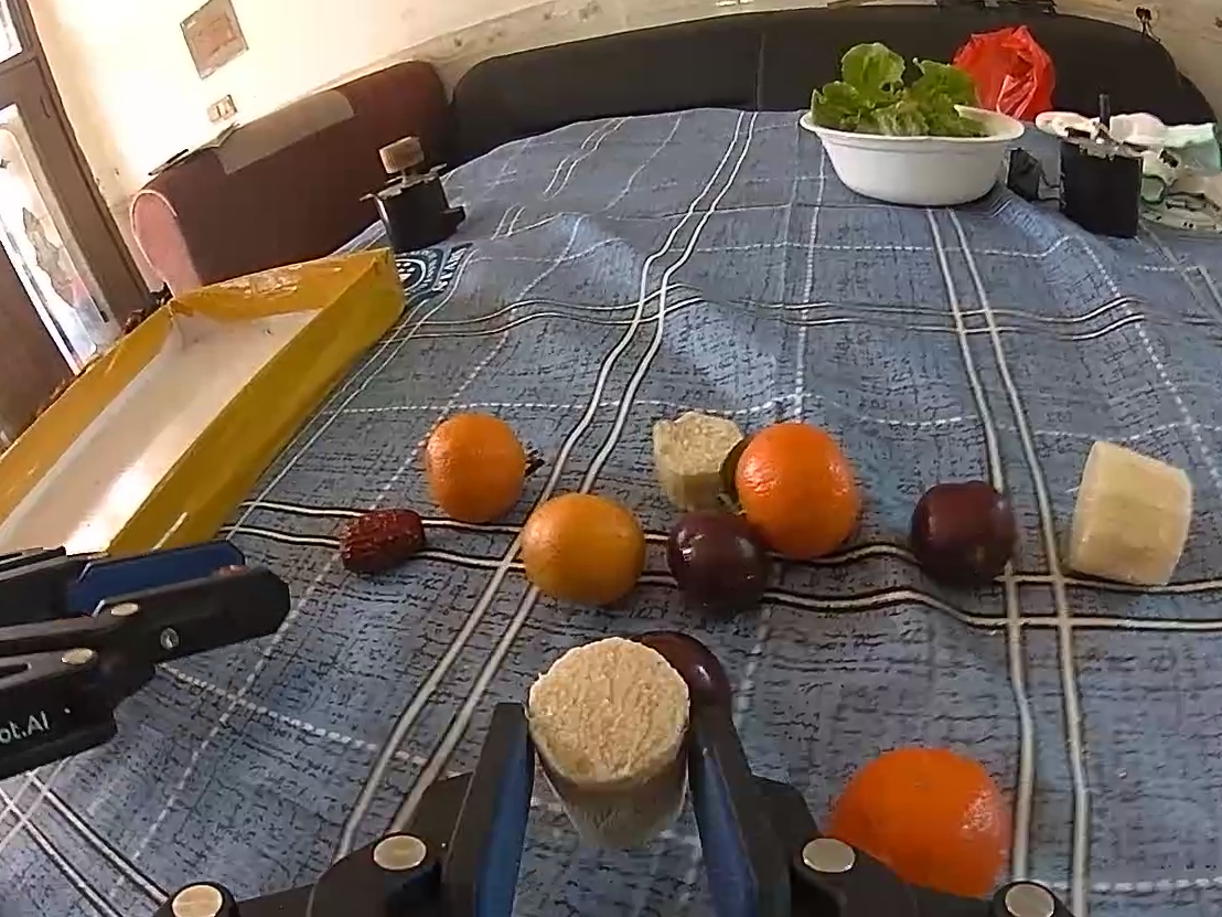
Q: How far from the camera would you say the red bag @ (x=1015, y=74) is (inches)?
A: Estimated at 27.1 inches.
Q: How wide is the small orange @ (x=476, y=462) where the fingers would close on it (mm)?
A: Best guess: 34 millimeters.
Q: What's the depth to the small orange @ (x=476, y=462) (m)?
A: 0.217 meters or so.
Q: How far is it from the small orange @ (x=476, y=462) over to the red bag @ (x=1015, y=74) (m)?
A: About 1.065 meters apart.
